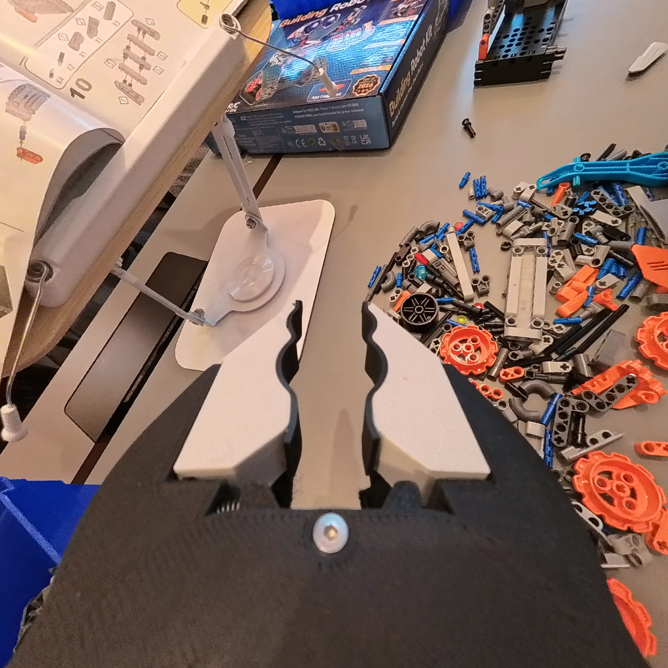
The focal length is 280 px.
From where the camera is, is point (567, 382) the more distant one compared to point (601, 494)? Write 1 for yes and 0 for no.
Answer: 1
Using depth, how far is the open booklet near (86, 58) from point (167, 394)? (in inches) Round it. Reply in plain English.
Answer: The actual distance between the open booklet near (86, 58) and point (167, 394) is close to 11 inches.
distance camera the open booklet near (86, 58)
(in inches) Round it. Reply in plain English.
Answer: The distance between the lens and the open booklet near (86, 58) is 6 inches.
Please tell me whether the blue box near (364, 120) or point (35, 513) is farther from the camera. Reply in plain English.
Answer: In terms of distance to the camera, between the blue box near (364, 120) and point (35, 513) the larger belongs to the blue box near (364, 120).
